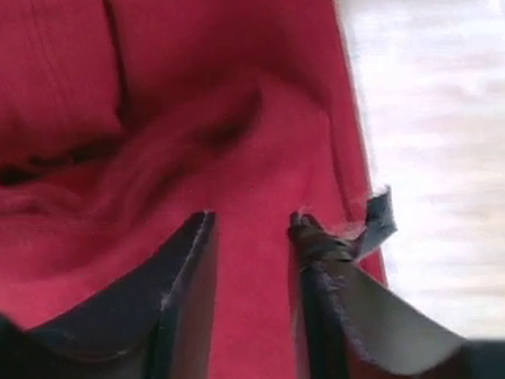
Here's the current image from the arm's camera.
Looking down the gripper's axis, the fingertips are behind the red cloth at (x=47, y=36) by 2.4 inches.
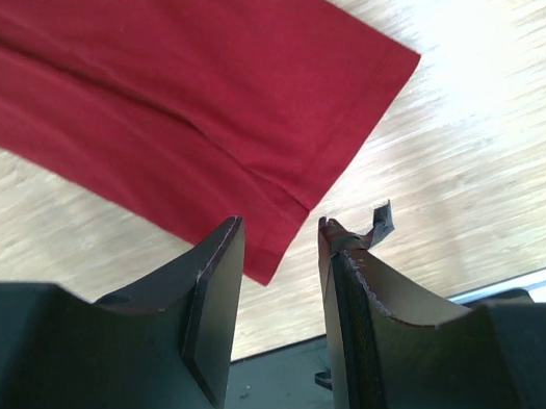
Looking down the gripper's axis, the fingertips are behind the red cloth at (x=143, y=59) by 7.4 inches.
